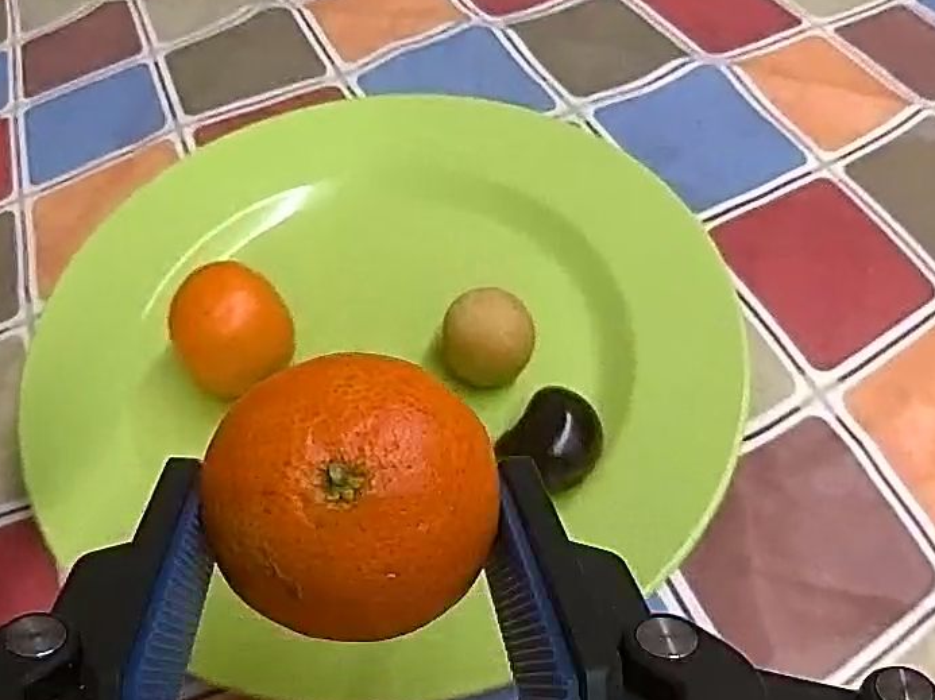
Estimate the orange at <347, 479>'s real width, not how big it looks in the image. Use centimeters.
about 3.9 centimeters
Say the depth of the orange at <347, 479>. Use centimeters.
about 9.9 centimeters
